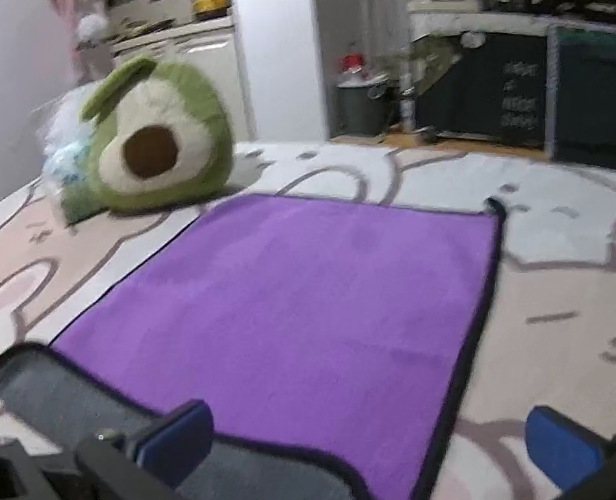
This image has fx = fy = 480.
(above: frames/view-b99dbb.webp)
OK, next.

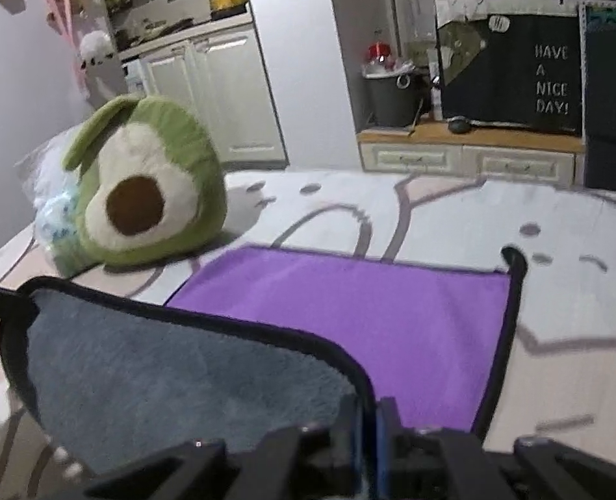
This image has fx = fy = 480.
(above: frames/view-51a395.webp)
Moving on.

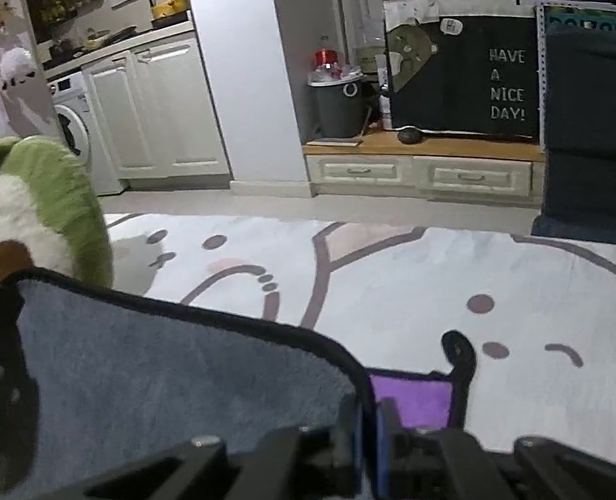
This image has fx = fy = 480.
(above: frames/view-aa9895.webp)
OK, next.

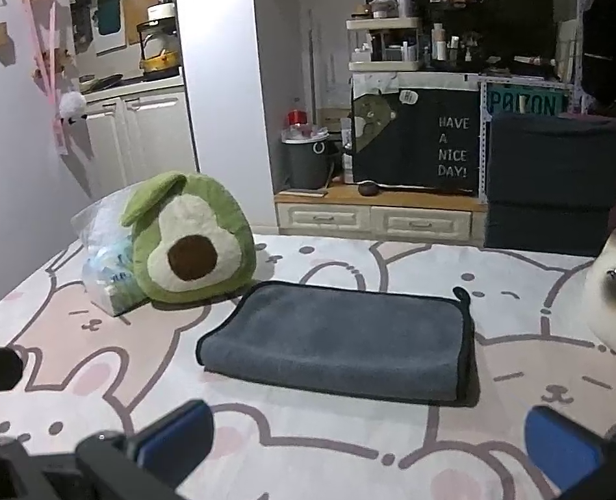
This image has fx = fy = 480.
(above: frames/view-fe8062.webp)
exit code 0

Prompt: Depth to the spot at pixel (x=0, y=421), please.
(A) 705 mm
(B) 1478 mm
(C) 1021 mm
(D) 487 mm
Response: D

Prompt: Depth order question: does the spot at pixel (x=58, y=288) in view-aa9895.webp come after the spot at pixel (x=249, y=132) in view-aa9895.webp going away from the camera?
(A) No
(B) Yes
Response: A

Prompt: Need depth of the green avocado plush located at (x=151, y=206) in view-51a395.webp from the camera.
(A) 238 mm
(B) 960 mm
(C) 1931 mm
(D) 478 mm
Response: D

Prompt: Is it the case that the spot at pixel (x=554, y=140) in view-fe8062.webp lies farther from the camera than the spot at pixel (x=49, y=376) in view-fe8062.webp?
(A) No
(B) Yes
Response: B

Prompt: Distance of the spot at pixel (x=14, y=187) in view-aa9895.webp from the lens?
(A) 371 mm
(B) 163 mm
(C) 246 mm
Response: A

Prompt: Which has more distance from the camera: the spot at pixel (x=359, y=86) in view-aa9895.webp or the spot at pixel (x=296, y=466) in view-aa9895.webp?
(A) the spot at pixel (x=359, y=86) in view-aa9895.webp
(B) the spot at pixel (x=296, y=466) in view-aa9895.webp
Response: A

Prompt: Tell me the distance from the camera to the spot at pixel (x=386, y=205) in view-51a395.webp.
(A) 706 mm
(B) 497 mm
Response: B

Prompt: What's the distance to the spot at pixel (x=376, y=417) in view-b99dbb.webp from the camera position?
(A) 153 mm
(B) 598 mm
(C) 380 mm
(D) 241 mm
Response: D

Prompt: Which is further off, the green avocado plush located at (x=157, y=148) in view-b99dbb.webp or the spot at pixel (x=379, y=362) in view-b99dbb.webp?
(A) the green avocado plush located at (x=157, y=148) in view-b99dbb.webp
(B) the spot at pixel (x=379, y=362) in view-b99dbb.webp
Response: A

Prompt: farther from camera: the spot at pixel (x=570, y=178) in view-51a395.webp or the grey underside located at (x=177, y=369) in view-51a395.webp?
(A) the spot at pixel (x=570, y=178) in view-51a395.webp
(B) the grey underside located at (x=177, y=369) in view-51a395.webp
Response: A

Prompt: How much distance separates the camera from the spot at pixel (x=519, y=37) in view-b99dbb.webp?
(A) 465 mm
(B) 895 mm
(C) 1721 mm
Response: C

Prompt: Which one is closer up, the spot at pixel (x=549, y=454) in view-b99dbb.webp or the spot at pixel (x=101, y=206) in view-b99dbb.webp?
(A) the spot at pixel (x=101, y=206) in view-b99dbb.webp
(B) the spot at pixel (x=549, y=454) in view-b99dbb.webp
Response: B

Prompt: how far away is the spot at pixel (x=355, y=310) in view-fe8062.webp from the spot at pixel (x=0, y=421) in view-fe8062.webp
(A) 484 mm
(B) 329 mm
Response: A

